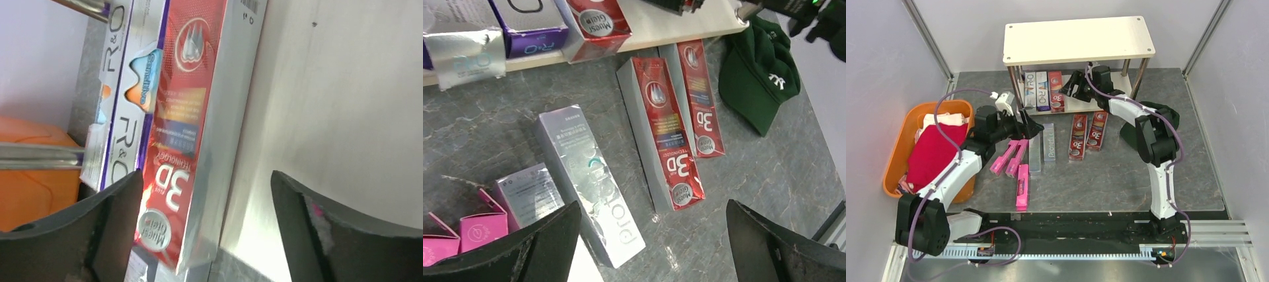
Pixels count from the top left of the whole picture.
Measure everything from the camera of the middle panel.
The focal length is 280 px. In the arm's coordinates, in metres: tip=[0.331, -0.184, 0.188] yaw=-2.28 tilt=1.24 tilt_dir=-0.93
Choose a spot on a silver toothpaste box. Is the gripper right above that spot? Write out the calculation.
Silver toothpaste box: at (591, 186)
Going straight down, the gripper lands at: (561, 232)
Offset right in the picture ≈ 0.016 m
Offset up in the picture ≈ 0.044 m
Picture right, in the arm's axes = (cos(yaw), sin(yaw)) = (cos(-2.28), sin(-2.28)) = (-0.651, -0.759)
Picture up, in the arm's axes = (-sin(yaw), cos(yaw)) = (0.759, -0.651)
Move = offset right × picture right + offset up × picture up = 0.016 × (-0.651, -0.759) + 0.044 × (0.759, -0.651) = (0.023, -0.041) m
Target = tip + move = (0.331, -0.184) + (0.023, -0.041) = (0.354, -0.225) m
Distance to move = √(0.023² + (-0.041)²) = 0.047 m
Lined up (within 0.02 m)? 0.047 ≥ 0.02, so no
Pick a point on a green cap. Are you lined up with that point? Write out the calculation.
Green cap: at (759, 71)
Going straight down, the gripper lands at: (561, 232)
Offset right in the picture ≈ 0.299 m
Offset up in the picture ≈ 0.286 m
Picture right, in the arm's axes = (cos(yaw), sin(yaw)) = (cos(-2.28), sin(-2.28)) = (-0.651, -0.759)
Picture up, in the arm's axes = (-sin(yaw), cos(yaw)) = (0.759, -0.651)
Move = offset right × picture right + offset up × picture up = 0.299 × (-0.651, -0.759) + 0.286 × (0.759, -0.651) = (0.022, -0.413) m
Target = tip + move = (0.331, -0.184) + (0.022, -0.413) = (0.353, -0.597) m
Distance to move = √(0.022² + (-0.413)²) = 0.414 m
Lined up (within 0.02 m)? 0.414 ≥ 0.02, so no
